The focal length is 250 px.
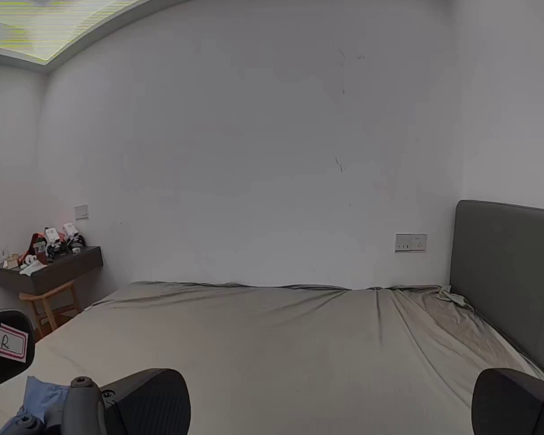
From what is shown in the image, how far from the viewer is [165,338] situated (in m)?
0.876

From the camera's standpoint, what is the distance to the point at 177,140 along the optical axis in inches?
54.41

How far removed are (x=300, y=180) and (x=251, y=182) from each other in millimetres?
255

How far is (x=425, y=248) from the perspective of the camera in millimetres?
1187

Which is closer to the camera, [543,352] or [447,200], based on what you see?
[543,352]

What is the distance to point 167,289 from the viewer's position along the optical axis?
137.8 centimetres

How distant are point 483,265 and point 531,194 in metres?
0.388

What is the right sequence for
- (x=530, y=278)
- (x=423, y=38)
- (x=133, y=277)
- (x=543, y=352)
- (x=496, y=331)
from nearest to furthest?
(x=543, y=352) < (x=530, y=278) < (x=496, y=331) < (x=423, y=38) < (x=133, y=277)

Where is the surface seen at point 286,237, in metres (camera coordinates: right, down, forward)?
(0.074, 0.102, 1.328)

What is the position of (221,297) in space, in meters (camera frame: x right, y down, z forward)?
(-0.272, 0.400, 1.254)

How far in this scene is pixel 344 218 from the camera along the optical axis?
126.1 centimetres

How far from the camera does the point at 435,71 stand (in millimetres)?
1062

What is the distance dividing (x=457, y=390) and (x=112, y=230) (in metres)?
1.980

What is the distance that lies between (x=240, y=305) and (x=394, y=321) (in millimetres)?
708

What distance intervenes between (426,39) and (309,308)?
160.5cm

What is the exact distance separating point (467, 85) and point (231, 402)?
172.3cm

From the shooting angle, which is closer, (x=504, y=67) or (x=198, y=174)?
(x=504, y=67)

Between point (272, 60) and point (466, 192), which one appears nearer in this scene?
point (466, 192)

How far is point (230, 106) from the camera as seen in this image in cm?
130.6

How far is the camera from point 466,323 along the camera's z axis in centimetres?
74.9

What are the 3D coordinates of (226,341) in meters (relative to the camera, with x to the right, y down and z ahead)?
(-0.185, 0.442, 0.851)

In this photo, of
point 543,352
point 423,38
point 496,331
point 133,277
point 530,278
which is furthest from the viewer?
point 133,277

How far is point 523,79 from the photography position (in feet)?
1.789
